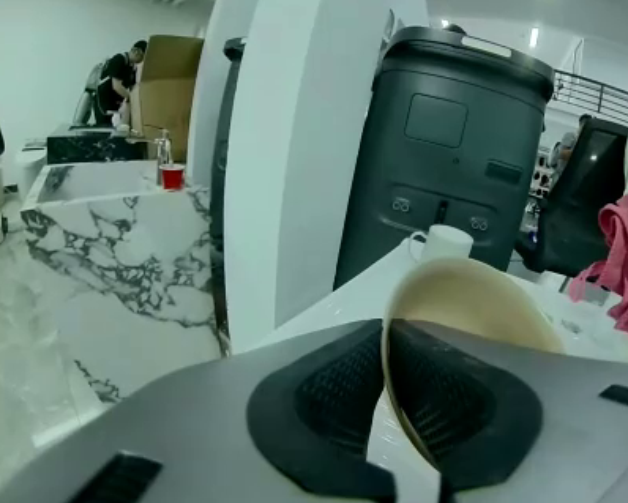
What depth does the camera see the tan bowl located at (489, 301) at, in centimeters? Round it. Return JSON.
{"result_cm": 12}
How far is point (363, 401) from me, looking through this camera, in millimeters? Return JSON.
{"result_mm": 99}
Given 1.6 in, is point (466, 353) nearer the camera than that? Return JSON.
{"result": false}
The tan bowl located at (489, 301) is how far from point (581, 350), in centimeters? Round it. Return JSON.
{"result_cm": 37}
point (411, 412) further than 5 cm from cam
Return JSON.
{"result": true}
